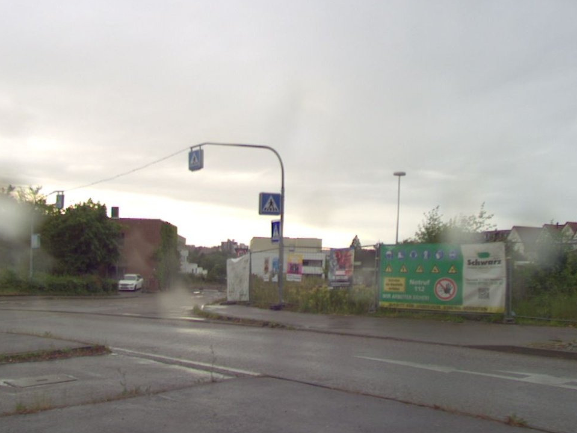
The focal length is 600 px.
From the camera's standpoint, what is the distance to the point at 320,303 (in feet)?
60.8

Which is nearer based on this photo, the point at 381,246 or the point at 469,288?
the point at 469,288

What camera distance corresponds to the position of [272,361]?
9471 mm

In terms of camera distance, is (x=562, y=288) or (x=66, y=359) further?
(x=562, y=288)

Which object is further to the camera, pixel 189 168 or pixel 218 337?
pixel 189 168

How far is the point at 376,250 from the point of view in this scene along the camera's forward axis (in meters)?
17.1

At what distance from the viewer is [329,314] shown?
56.9 feet

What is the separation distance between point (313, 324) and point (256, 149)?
30.5 feet

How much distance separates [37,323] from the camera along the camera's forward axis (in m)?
17.3

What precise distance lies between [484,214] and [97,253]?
30.2 m

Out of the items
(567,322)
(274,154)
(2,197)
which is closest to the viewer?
(567,322)

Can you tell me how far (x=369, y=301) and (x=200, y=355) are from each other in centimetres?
802

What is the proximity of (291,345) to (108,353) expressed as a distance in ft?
11.2

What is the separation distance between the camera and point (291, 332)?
44.3 feet

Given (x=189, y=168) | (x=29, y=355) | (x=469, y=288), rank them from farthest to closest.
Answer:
(x=189, y=168) → (x=469, y=288) → (x=29, y=355)

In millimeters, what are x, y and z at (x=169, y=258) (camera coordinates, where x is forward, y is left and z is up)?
(66990, 13514, -4568)

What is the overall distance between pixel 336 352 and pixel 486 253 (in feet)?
21.4

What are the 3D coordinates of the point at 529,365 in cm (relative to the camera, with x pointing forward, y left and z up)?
(902, -352, -214)

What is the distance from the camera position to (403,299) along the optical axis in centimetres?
1645

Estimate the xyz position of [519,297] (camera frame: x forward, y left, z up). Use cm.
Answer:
(1709, -636, -219)

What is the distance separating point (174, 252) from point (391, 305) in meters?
58.5

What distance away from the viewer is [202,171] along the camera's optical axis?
2437cm

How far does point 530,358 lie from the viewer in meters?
9.58
